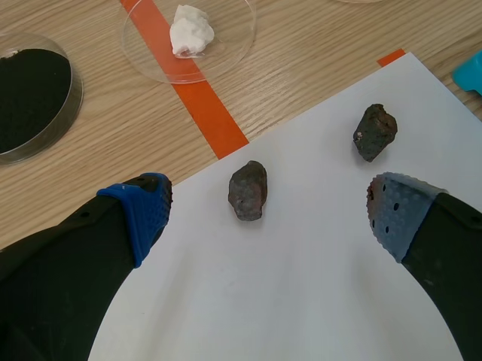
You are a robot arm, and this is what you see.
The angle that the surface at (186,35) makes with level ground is 29 degrees.
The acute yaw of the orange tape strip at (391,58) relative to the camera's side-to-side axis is 30 degrees.
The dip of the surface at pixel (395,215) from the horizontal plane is 83 degrees.
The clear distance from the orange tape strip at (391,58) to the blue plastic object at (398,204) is 0.10 meters.
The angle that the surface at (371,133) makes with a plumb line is 30 degrees.
